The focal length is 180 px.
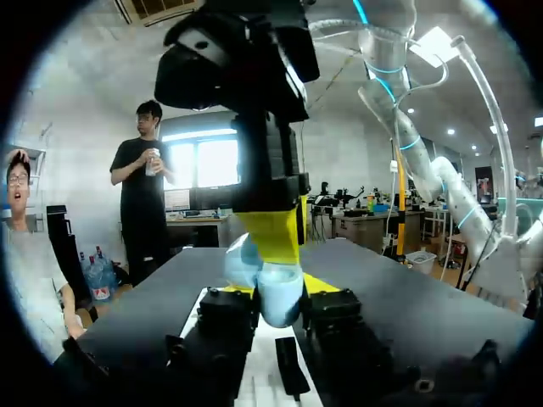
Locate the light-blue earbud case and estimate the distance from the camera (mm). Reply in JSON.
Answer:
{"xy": [276, 297], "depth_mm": 85}

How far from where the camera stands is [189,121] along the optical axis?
2.548 metres

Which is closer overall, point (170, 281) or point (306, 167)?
point (170, 281)

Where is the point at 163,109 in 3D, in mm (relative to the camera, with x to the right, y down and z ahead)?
(-1871, -1573, 2107)

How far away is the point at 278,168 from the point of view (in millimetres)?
75

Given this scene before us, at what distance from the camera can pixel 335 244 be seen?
66.2cm

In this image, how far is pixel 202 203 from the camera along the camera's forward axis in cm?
232.8

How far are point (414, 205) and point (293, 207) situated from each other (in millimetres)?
2198

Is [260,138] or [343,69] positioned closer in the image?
[260,138]

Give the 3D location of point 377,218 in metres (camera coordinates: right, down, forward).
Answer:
(0.931, 0.104, 1.504)

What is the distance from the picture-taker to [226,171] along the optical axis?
2766 mm

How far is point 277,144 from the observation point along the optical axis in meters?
0.077

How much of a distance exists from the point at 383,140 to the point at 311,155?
61.71 inches

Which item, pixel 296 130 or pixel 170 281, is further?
pixel 296 130

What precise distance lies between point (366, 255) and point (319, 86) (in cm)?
250.3

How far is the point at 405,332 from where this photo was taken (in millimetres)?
150

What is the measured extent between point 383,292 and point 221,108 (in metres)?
3.053

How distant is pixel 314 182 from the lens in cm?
280.8
